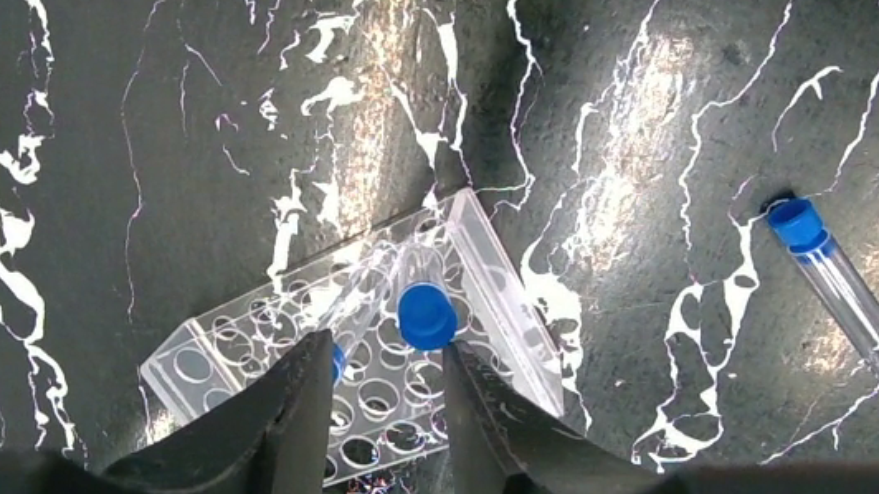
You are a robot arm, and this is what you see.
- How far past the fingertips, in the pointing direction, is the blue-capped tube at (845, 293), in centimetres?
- 4.6 cm
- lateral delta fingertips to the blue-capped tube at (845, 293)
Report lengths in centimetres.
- 14.7 cm to the right
